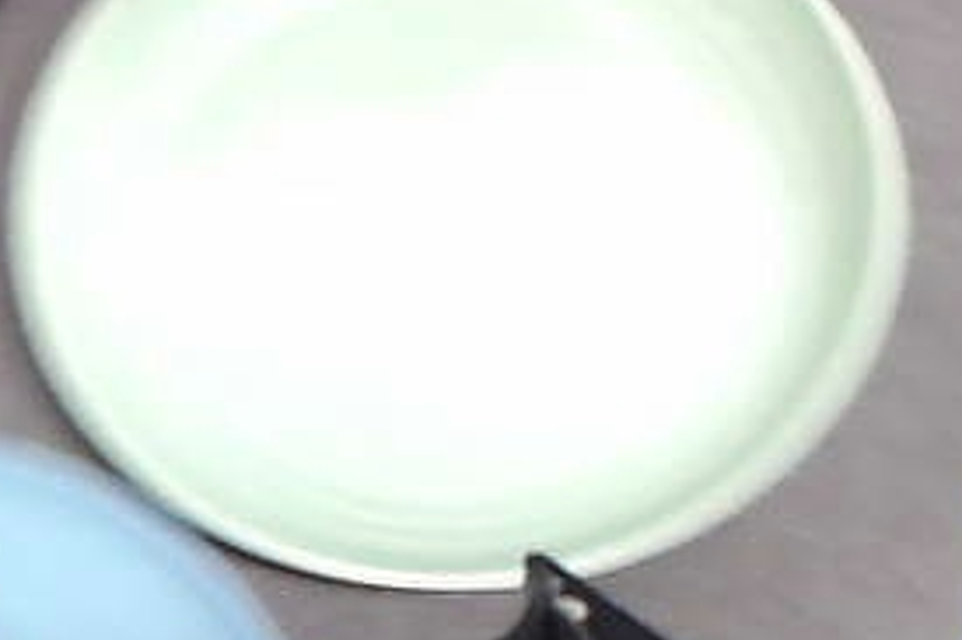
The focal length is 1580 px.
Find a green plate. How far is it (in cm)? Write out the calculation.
Location: (446, 246)
Endpoints: (8, 213), (907, 213)
Size in pixels = 907 - 8 = 899 px
True size ≈ 21.5 cm
Distance = focal length · true size / size in pixels = 1580 · 21.5 / 899 = 37.8 cm
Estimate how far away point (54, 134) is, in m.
0.400
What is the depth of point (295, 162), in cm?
40.5
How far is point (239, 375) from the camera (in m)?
0.377
